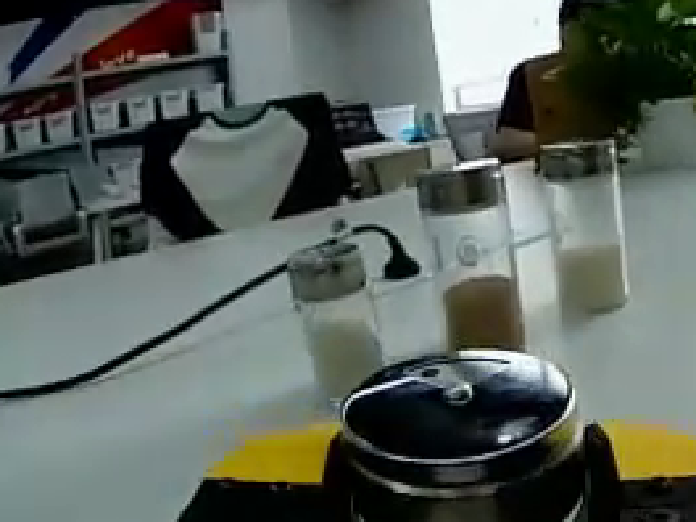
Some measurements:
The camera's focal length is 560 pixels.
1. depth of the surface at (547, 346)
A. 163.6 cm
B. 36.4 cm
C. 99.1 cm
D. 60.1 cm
B
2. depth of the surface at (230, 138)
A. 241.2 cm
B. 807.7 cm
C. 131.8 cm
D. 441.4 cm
C
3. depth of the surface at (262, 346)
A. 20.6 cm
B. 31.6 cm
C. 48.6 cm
C
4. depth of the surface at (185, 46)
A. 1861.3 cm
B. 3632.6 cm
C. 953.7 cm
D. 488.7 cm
D
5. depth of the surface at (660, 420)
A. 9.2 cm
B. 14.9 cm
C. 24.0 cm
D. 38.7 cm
C
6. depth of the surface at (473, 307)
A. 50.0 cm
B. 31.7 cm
B
